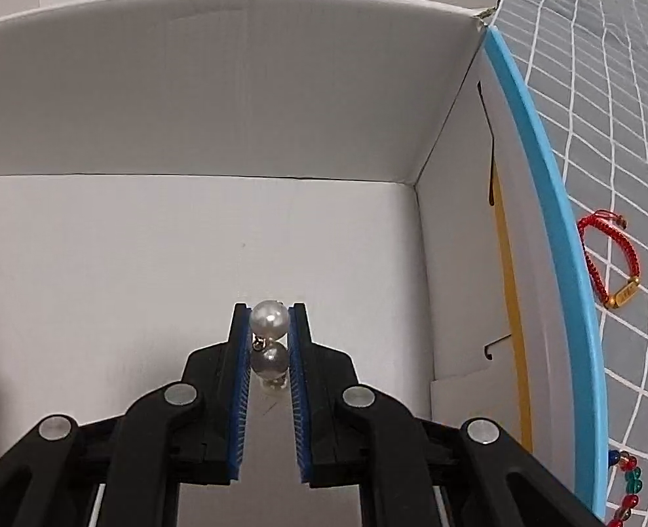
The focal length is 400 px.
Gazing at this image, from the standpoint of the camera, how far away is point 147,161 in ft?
0.687

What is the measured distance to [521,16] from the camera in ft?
1.210

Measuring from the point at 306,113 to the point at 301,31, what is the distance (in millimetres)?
46

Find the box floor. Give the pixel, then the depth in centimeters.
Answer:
[131, 264], 20.0 centimeters

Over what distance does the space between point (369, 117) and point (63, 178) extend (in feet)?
0.628

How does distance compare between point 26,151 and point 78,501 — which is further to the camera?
point 26,151

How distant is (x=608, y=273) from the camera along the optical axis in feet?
0.747

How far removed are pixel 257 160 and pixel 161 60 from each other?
0.081 m

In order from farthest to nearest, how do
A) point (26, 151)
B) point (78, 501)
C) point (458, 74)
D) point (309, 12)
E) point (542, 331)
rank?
point (26, 151), point (458, 74), point (309, 12), point (542, 331), point (78, 501)

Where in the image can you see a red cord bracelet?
(610, 261)

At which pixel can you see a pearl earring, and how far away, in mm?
(268,321), 111 mm

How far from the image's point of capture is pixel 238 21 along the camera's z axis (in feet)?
0.430

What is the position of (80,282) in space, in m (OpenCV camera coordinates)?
(-0.132, 0.013, 0.192)

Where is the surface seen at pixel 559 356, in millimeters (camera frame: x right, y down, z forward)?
(65, 27, 95)

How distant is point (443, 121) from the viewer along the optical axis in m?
0.182

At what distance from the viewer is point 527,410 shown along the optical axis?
0.108 m

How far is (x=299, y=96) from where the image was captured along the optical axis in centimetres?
17.0

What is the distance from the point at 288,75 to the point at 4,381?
0.218 m

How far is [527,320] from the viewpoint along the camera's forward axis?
11.3 cm

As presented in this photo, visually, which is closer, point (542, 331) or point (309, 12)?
point (542, 331)
